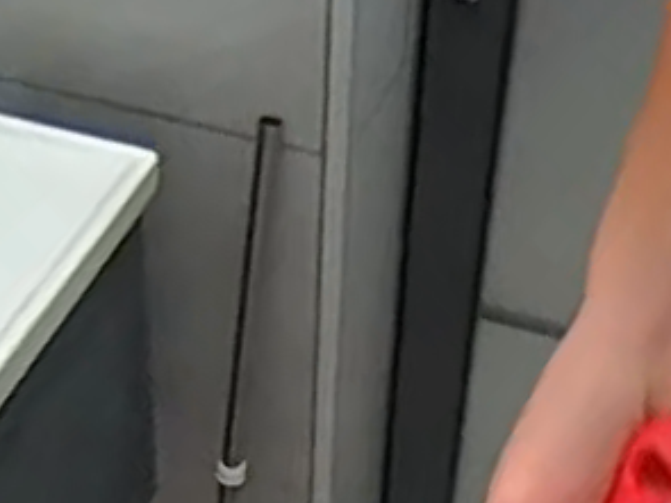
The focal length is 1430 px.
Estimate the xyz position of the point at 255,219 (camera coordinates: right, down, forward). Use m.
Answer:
(-0.063, -0.026, 1.141)

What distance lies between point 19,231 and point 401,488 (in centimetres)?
63.5

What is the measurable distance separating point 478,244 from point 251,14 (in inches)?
13.46

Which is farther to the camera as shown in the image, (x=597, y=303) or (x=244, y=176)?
(x=244, y=176)

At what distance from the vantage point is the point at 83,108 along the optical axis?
1.099 metres

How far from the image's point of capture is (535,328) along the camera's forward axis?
1393 millimetres

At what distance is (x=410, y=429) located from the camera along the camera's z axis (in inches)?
57.90

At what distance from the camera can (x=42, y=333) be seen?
0.933 metres

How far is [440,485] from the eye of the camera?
151.6 cm

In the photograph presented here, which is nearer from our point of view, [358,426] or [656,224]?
[656,224]

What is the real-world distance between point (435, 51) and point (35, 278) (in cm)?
40.3

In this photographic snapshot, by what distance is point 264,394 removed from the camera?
1237mm

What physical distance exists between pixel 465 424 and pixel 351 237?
343 millimetres

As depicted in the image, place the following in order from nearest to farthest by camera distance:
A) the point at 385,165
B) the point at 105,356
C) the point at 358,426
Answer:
the point at 105,356 → the point at 385,165 → the point at 358,426

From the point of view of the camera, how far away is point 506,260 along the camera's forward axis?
1344mm

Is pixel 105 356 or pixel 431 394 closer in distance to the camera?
pixel 105 356

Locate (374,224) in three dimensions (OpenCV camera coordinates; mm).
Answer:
(34, -24, 1252)

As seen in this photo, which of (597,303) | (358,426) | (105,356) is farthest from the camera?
(358,426)

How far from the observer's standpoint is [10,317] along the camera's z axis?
92.3 cm

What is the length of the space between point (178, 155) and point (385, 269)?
11.56 inches

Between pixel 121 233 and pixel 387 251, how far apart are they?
33.7cm

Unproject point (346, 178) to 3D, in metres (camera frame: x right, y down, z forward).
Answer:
(0.009, -0.059, 1.156)

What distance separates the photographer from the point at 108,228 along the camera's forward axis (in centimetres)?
99.6
